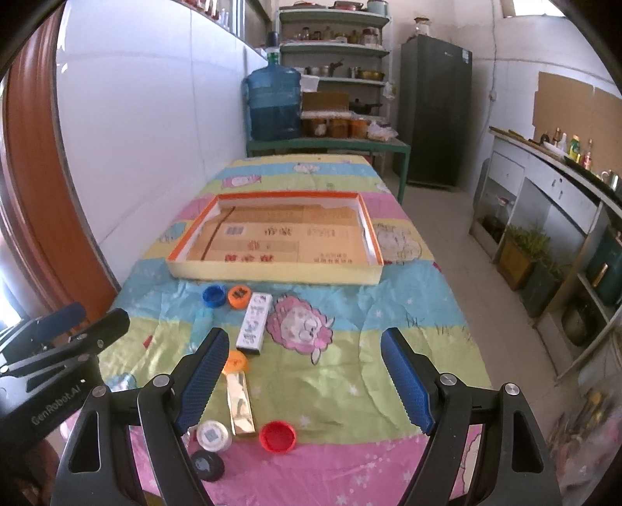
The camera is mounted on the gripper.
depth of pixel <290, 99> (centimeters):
94.7
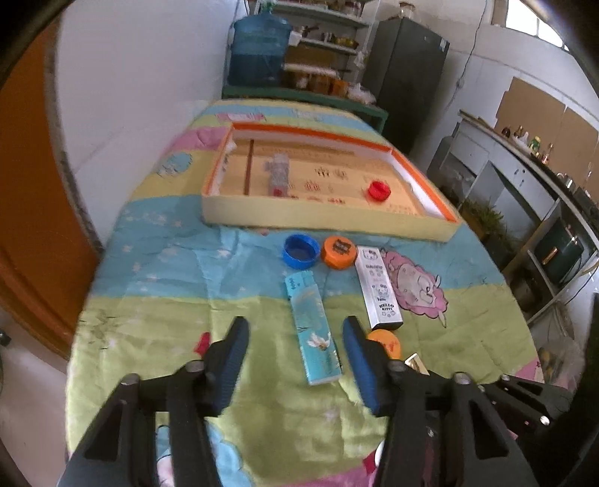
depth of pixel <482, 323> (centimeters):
18.2
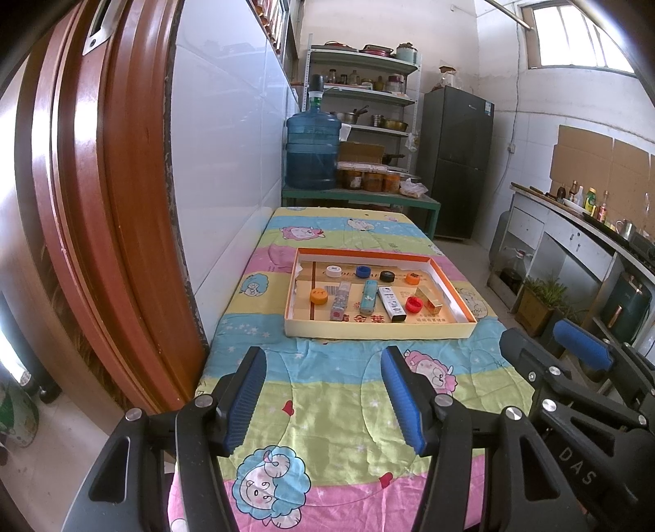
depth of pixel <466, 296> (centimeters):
46.8
